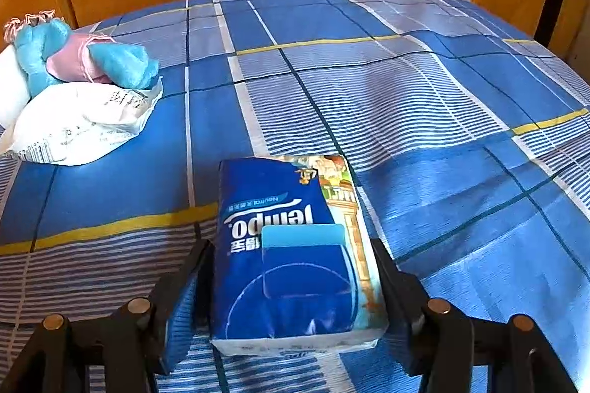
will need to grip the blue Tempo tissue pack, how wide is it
5.0 centimeters
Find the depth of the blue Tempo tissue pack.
9.2 centimeters
